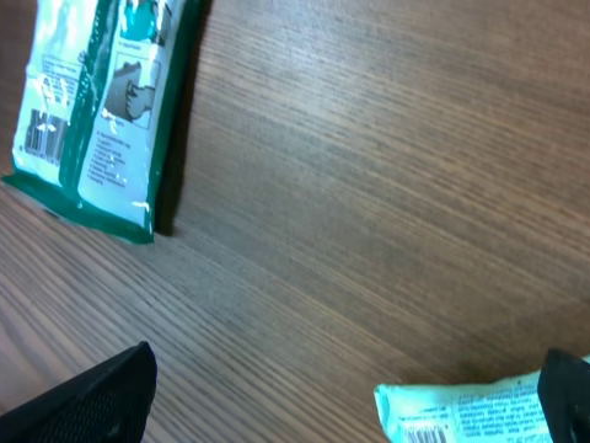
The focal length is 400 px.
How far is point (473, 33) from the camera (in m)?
0.18
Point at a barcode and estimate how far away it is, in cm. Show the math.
Location: (47, 128)
Endpoints: (40, 157), (51, 116)
Apparent size = sqrt((51 - 40)**2 + (157 - 116)**2) = 42 px
True size ~ 2.9 cm
Depth = focal length * true size / apparent size = 400 * 2.9 / 42 = 27.6 cm
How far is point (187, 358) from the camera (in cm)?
25.5
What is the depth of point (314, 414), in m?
0.22
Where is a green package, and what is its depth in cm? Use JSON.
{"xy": [112, 44], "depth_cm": 25.0}
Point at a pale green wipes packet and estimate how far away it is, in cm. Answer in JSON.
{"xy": [465, 412], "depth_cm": 16.2}
